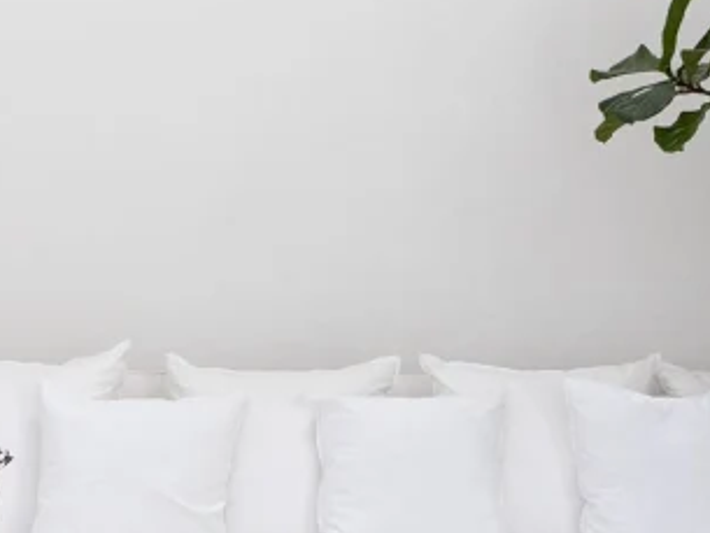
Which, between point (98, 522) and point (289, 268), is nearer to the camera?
point (98, 522)

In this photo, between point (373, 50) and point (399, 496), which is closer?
point (399, 496)

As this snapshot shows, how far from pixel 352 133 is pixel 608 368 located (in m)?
1.04

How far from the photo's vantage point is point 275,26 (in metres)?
5.15

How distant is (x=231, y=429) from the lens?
14.8 feet

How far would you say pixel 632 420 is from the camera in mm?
4394

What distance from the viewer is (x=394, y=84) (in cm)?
514

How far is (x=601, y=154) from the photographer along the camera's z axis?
512 cm

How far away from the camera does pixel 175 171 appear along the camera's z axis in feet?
17.0

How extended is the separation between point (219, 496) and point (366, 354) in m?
0.89

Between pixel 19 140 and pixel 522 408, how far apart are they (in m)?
1.68

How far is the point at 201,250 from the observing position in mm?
5184

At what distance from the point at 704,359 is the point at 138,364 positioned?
165 centimetres

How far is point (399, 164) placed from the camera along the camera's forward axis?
16.9 feet

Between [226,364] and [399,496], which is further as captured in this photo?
[226,364]

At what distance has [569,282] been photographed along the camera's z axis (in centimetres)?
513

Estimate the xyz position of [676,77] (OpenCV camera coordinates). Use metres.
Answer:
(0.83, -0.49, 4.59)

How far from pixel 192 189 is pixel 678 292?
4.72 feet

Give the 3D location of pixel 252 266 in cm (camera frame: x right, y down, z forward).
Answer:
(-30, 0, 518)

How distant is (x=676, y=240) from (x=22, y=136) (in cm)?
191

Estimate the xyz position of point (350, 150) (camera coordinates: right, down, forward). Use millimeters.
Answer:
(-13, -335, 5153)
